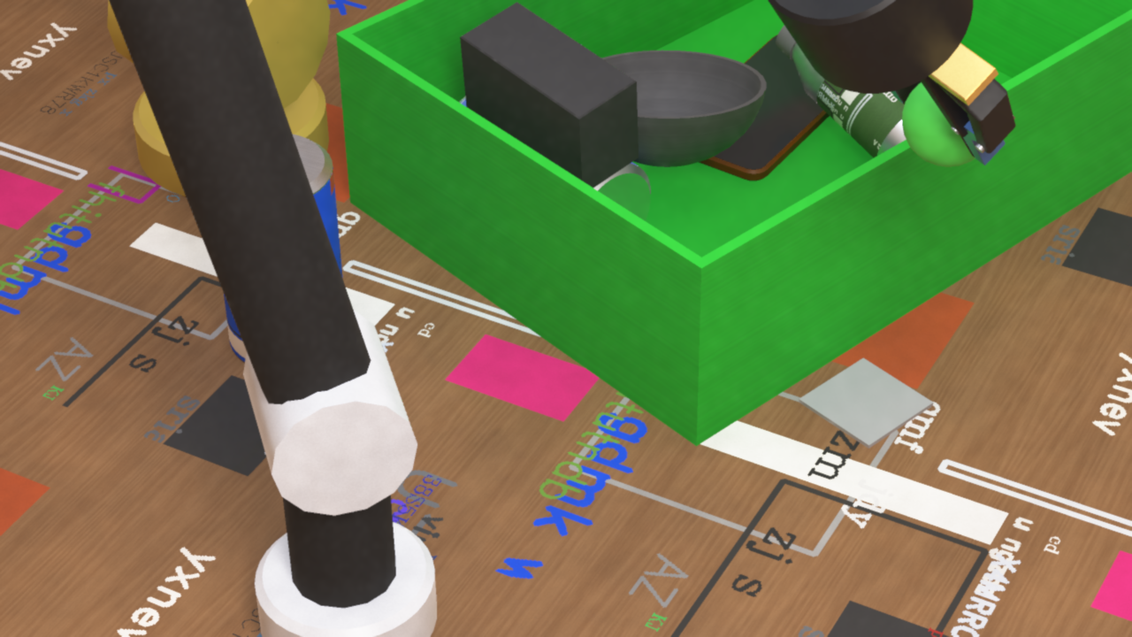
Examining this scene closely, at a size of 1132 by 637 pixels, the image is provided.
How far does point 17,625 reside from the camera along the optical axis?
3.997 ft

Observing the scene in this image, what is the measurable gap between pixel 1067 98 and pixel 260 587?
21.68 inches

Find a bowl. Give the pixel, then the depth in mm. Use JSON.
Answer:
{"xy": [690, 95], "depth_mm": 1495}

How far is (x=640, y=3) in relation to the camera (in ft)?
5.183

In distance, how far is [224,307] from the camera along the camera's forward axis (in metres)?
1.413

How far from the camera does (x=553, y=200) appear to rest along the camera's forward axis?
1.318 m

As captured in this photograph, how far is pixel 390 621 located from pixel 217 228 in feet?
0.782

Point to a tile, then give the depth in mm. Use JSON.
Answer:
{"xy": [866, 402], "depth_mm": 1338}

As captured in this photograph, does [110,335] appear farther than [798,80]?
No

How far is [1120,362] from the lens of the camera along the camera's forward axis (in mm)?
1366

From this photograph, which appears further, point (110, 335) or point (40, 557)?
point (110, 335)

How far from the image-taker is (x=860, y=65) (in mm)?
1009

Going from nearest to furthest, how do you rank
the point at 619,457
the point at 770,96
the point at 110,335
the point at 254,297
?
the point at 254,297 → the point at 619,457 → the point at 110,335 → the point at 770,96

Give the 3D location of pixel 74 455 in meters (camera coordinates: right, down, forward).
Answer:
(-0.262, 0.073, 1.316)

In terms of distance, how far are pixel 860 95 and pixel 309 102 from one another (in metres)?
0.337

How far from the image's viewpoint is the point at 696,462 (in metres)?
1.306

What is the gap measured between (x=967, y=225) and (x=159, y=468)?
473 millimetres

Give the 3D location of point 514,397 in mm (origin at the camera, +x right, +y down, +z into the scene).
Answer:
(-28, 43, 1348)

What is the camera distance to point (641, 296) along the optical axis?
1293mm
